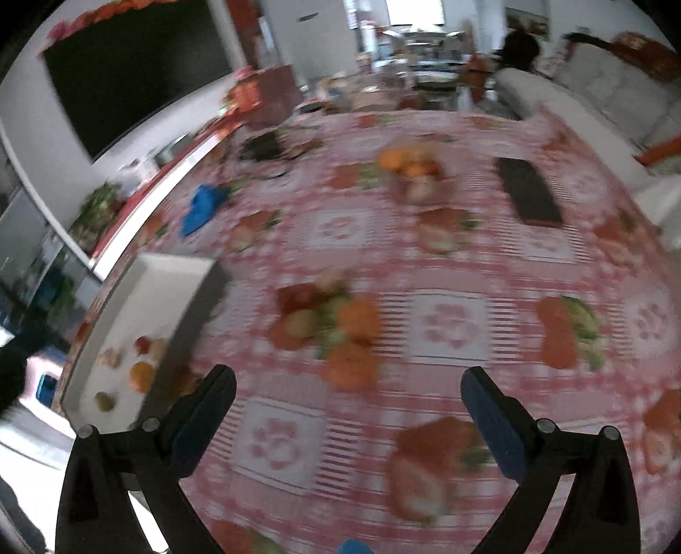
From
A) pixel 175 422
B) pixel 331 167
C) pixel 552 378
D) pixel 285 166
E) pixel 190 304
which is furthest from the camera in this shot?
pixel 285 166

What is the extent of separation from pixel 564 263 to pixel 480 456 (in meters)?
0.223

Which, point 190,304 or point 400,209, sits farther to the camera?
point 400,209

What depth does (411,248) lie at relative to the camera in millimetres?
279

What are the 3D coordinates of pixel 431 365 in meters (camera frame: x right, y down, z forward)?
(0.072, 0.070, 0.198)

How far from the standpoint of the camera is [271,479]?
0.532ft

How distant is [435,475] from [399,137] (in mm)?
518

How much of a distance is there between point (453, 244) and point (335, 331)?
156mm

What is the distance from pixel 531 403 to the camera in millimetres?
156

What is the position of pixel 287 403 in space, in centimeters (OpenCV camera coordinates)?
(-4.5, 10.4, 20.3)

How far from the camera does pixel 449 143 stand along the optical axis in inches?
16.40

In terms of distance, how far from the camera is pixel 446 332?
8.38 inches

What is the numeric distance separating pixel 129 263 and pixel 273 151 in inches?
13.68

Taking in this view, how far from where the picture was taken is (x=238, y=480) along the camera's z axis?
0.536 feet

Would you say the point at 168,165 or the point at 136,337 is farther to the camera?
the point at 168,165

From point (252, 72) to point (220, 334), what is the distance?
3.325 m

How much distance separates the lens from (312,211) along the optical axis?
0.353m

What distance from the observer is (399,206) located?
0.328 meters

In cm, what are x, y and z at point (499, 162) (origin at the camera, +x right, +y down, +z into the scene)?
(24.8, -18.4, 34.5)

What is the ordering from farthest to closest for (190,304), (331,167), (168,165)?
(168,165)
(331,167)
(190,304)

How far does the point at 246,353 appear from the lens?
24.0cm

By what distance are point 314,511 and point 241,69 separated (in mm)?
3425

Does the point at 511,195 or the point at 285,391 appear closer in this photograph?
the point at 285,391
